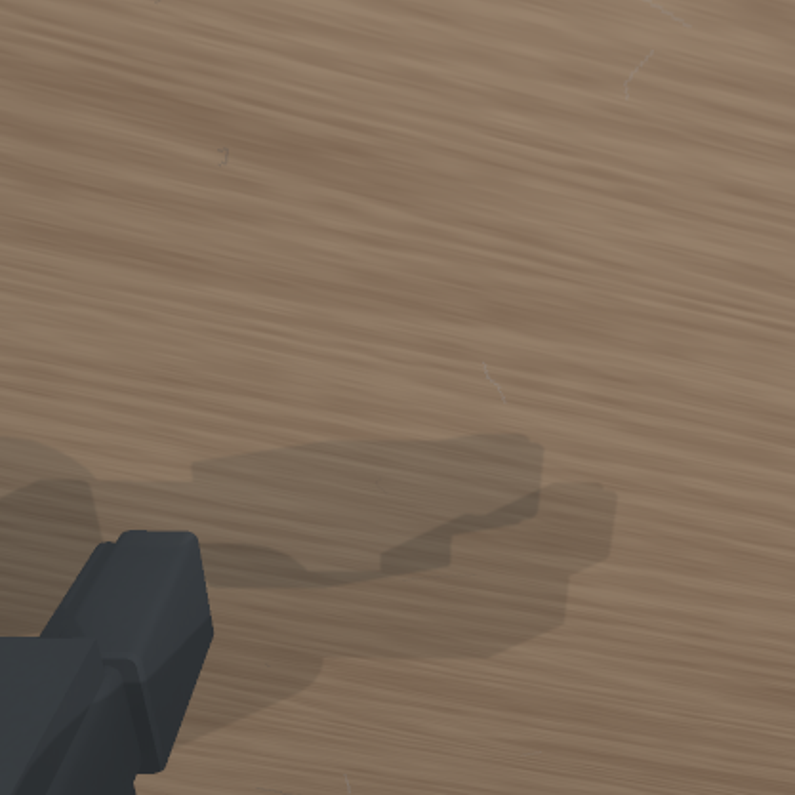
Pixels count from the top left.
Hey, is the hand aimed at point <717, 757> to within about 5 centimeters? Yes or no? no
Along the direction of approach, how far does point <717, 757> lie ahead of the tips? Still 4.3 centimeters.
